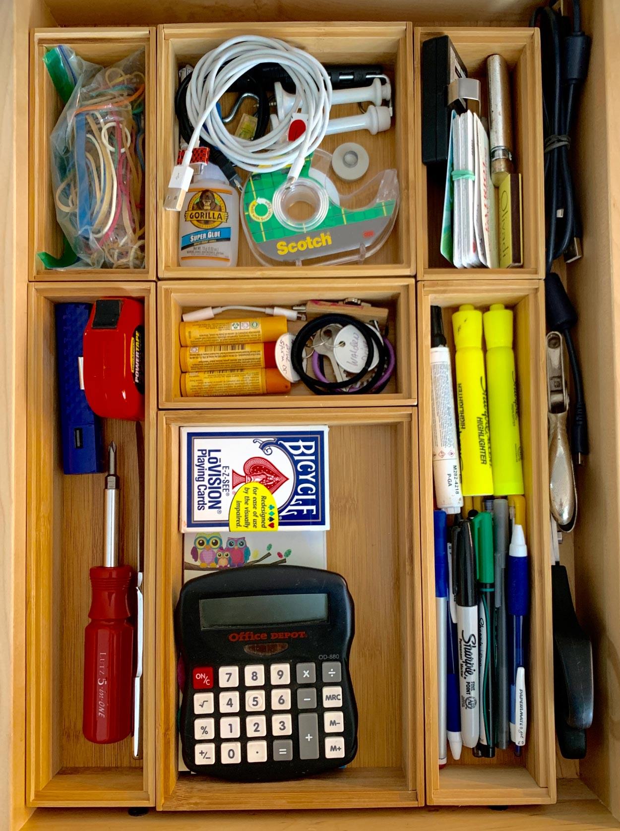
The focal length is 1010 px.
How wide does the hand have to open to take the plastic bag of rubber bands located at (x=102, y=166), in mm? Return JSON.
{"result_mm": 55}
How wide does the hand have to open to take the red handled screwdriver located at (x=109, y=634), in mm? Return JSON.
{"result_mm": 27}
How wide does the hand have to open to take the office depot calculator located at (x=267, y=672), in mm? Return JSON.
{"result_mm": 95}
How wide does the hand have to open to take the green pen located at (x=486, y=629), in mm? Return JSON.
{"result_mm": 9}
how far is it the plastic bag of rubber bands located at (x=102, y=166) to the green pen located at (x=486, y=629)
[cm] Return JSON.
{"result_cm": 35.9}
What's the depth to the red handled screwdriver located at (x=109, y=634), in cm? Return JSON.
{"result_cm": 59.3}
